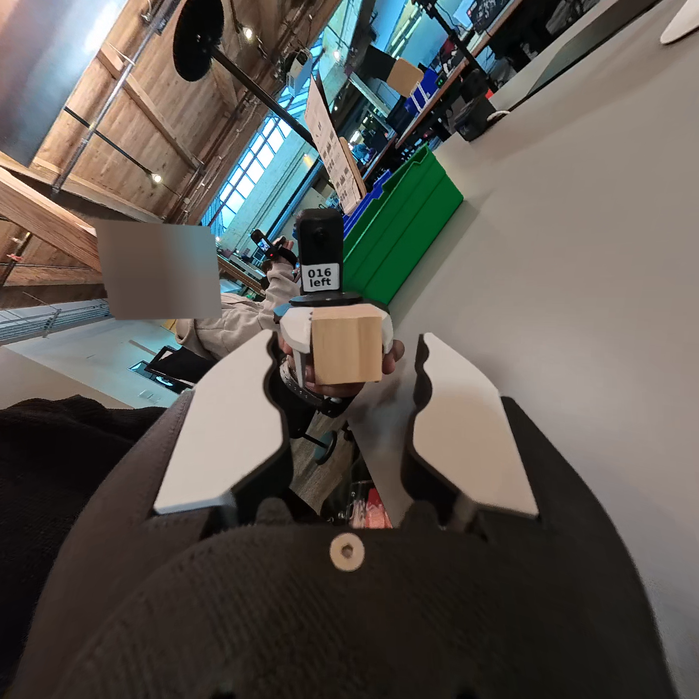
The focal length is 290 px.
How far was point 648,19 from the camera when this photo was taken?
1.047 feet

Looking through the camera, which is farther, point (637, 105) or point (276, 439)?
point (637, 105)

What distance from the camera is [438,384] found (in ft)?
0.314

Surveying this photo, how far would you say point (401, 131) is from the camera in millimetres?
3725

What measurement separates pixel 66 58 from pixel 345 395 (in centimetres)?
274.8

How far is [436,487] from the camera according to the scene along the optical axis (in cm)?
6.9

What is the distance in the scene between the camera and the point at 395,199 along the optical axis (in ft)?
1.432

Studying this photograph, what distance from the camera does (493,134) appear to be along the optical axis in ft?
1.776

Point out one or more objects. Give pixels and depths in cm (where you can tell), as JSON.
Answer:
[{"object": "green bin", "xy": [401, 226], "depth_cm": 45.1}, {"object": "wooden cube", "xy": [346, 350], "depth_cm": 16.2}, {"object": "beige hoodie", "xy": [226, 325]}, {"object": "grey table", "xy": [567, 302], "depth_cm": 19.7}]

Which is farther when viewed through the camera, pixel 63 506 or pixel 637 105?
pixel 637 105

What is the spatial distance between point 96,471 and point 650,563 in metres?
0.386

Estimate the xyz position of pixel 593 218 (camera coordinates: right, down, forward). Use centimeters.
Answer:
(18.4, -9.9, 22.1)

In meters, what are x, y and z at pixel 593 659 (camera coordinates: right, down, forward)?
(0.033, 0.042, 0.040)

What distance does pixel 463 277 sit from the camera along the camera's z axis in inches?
13.05

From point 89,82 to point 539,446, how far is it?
456.3 centimetres

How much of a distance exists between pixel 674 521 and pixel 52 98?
2885mm

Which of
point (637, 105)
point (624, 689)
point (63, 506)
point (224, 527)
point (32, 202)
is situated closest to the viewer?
point (624, 689)

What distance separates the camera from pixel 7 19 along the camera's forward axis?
5.182 feet
